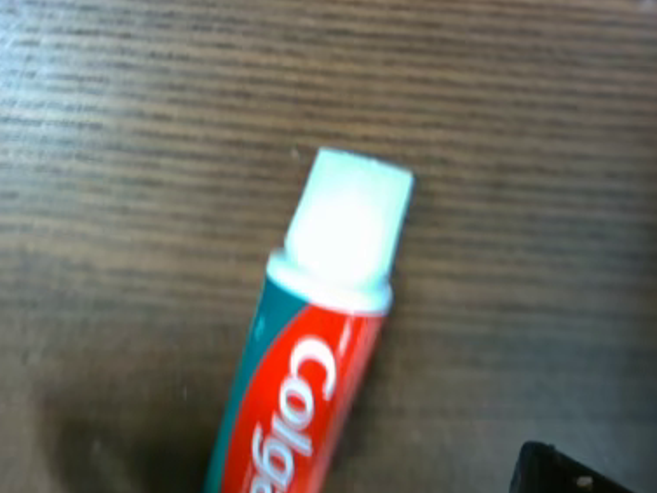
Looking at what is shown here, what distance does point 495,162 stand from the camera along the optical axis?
0.363 ft

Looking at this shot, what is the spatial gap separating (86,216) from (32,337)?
0.090 ft

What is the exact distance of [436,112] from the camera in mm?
108

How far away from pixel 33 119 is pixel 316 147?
52mm

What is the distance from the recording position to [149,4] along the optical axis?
97mm

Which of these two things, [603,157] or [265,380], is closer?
[265,380]

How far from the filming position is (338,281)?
0.089m

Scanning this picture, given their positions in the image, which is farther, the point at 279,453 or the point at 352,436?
the point at 352,436

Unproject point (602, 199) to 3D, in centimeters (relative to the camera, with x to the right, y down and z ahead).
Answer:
(5.0, -0.9, 11.4)

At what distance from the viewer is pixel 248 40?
0.330 feet

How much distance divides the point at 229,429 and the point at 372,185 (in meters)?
0.050

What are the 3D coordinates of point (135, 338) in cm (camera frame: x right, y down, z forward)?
(-3.8, 1.8, 10.8)

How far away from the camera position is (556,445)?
4.86 inches

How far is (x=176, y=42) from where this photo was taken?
9.9cm

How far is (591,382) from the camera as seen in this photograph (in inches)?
4.78

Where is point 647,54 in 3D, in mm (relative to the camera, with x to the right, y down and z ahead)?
(56, -34, 110)

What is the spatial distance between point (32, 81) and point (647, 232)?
0.118 meters

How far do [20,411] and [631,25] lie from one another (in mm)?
137

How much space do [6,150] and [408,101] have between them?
7.5 cm

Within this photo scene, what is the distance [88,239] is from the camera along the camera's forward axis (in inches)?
4.06
